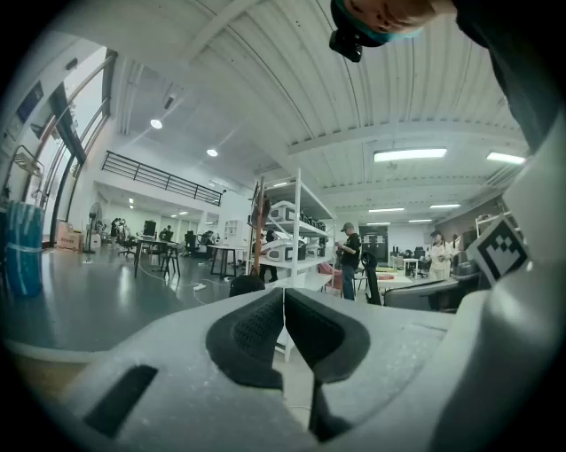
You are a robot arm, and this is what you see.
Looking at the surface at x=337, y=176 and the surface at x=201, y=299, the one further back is the surface at x=337, y=176.
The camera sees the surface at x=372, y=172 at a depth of 2.7 m.
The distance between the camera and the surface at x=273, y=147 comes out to 1.9 m.
